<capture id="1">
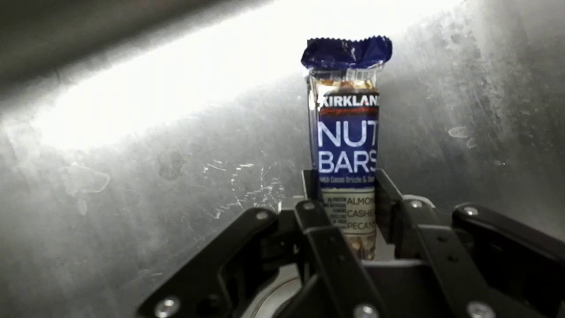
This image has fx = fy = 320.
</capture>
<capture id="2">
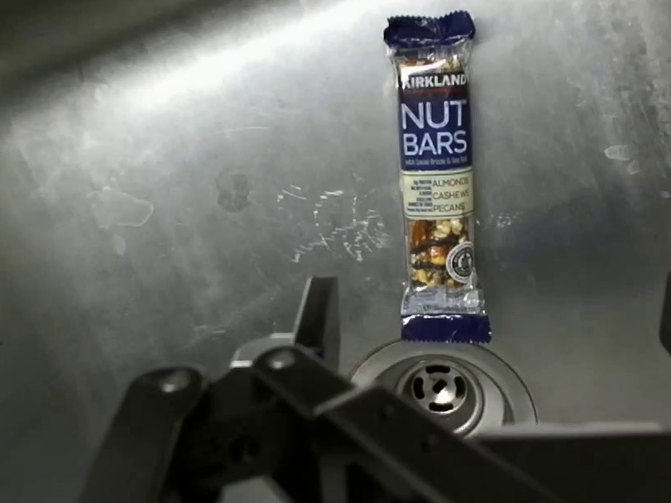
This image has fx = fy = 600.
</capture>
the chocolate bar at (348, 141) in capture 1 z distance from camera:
152 millimetres
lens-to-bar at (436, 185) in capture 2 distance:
286 millimetres
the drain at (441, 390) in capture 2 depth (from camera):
361 millimetres
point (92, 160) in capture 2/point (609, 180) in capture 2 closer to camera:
point (609, 180) in capture 2
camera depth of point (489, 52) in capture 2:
282 millimetres
